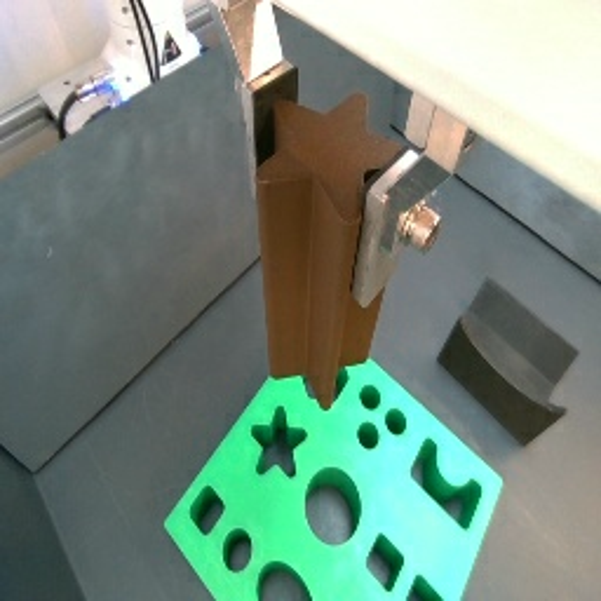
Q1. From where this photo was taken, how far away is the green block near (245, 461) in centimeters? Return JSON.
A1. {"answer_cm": 36}

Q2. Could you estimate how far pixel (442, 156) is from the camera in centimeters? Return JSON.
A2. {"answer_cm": 10}

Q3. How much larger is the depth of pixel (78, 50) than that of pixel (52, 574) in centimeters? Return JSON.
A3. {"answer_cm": 40}

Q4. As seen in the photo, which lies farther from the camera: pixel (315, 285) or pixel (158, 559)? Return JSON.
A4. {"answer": "pixel (158, 559)"}

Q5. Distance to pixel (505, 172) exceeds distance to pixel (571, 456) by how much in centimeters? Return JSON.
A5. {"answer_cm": 14}

